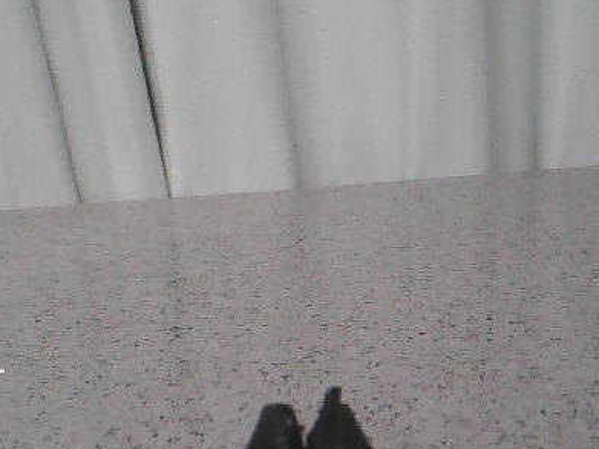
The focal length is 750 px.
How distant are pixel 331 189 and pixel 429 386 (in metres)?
0.302

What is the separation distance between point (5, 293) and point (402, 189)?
0.298 m

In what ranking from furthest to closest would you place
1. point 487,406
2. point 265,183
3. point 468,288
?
point 265,183 → point 468,288 → point 487,406

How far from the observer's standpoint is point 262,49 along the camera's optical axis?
0.582m

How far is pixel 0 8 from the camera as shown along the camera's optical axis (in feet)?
1.835

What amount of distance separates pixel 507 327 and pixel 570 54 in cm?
30.6

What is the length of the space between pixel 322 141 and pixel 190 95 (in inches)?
4.67

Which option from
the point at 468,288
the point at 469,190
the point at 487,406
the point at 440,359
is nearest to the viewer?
the point at 487,406

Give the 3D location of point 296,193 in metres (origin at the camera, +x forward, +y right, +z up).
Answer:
(0.593, -0.002, 0.024)

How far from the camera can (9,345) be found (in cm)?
38.0

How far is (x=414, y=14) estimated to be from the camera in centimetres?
56.5

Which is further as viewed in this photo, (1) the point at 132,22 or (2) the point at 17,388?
(1) the point at 132,22

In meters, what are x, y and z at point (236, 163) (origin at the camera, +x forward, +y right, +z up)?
(0.604, -0.050, 0.049)

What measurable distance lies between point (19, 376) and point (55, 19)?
1.049 feet

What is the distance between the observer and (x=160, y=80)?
581mm

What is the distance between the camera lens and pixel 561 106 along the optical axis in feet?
1.973

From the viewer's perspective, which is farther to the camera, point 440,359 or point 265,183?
point 265,183

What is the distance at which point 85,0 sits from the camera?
0.559m

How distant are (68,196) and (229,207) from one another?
137mm

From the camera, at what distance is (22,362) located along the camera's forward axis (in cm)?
36.3

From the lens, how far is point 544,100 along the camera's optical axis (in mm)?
607

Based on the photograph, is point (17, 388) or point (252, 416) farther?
point (17, 388)

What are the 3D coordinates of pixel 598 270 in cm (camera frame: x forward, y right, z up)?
(41.7, 16.5, -2.5)
